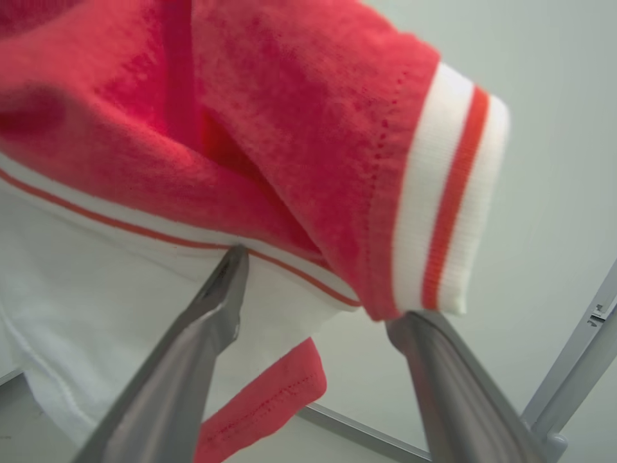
The actual distance between point (585, 289) and point (191, 343) is close to 26.5 inches.
The actual distance between point (522, 153) and point (540, 322) is close to 11.7 inches.
The actual distance between point (222, 304) and point (554, 281) is close to 25.0 inches.
Relative to the camera, point (522, 153) sits at a depth of 19.8 inches.
Point (606, 97) appears at a camera distance of 17.9 inches.
Between point (222, 304) and point (585, 289), the one that lies farther from the camera is point (585, 289).
